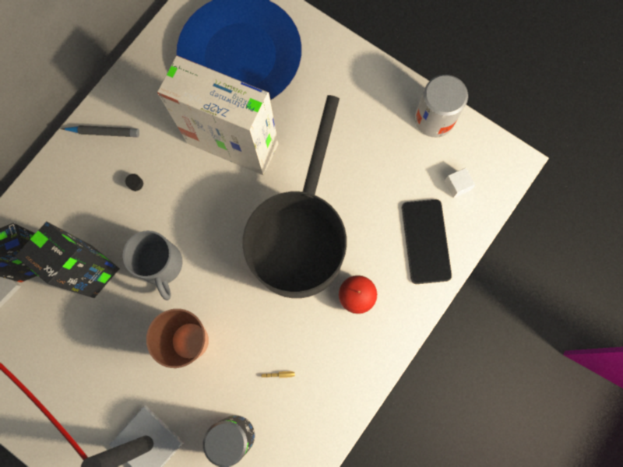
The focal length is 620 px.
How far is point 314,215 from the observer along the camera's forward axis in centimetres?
111.2

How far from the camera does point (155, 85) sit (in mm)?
1174

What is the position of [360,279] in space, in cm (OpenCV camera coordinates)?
(8.1, 7.7, 103.7)

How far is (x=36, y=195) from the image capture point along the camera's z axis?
1132 mm

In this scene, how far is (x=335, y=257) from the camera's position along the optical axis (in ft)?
3.596

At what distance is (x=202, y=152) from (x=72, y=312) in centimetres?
36.2

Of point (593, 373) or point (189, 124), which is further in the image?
point (593, 373)

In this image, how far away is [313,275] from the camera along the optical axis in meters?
1.090

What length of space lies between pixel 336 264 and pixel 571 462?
1088 mm

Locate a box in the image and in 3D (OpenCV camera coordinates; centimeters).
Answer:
(67,261), at (-35.7, 4.2, 91.1)

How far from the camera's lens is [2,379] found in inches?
41.89

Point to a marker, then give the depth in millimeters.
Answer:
(104,131), 1139 millimeters

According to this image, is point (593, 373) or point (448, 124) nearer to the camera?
point (448, 124)

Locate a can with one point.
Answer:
[441, 106]

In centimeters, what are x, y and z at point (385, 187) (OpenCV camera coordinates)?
(13.4, -8.4, 112.6)

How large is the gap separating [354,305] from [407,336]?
11.8 centimetres

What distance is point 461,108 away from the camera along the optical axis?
1041mm

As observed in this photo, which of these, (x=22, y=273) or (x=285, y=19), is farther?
(x=285, y=19)

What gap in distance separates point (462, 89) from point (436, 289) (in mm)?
342

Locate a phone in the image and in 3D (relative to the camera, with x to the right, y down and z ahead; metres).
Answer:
[426,241], at (0.202, 0.014, 1.095)

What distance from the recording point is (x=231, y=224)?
43.91 inches
